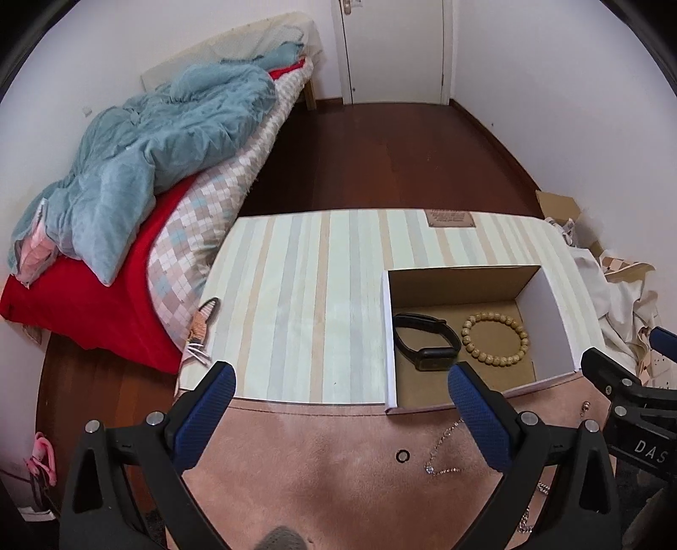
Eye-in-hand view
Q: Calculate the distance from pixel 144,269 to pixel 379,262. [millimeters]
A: 355 mm or so.
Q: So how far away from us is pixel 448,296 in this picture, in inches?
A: I'd estimate 10.3 in.
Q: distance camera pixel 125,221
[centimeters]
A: I'd say 29.3 cm.
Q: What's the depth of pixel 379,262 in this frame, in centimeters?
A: Maybe 32.4 cm.
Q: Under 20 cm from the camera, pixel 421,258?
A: No
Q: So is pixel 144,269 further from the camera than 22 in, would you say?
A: No
